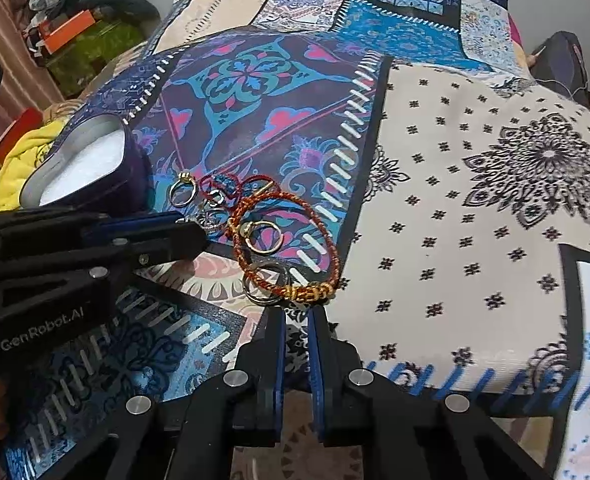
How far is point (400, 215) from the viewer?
152 mm

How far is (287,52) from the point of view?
0.232 m

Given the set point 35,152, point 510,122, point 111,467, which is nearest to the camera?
point 111,467

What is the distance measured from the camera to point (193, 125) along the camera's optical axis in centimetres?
21.5

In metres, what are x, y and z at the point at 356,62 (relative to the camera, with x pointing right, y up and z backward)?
(0.047, 0.135, -0.207)

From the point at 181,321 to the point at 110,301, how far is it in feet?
0.160

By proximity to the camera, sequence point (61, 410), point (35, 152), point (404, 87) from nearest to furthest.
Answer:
point (61, 410), point (404, 87), point (35, 152)

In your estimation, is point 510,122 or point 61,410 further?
point 510,122

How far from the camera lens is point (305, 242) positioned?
156 millimetres

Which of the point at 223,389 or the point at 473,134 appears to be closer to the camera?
the point at 223,389

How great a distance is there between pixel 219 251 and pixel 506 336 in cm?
13.4

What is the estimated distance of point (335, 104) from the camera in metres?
0.191

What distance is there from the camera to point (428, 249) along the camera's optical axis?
129mm

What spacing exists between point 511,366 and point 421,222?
8.7 cm

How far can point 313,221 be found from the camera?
0.534 ft

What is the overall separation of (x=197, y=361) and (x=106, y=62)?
139.6cm

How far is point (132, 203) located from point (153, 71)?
0.583 ft

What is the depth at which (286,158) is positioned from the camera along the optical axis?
0.186 meters

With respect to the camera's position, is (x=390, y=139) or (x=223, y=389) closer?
(x=223, y=389)

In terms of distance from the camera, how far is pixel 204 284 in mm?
146

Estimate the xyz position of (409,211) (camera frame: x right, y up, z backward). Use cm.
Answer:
(5.9, 1.5, -15.2)

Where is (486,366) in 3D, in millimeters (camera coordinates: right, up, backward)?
(57, -37, -74)

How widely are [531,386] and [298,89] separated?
21.1 centimetres
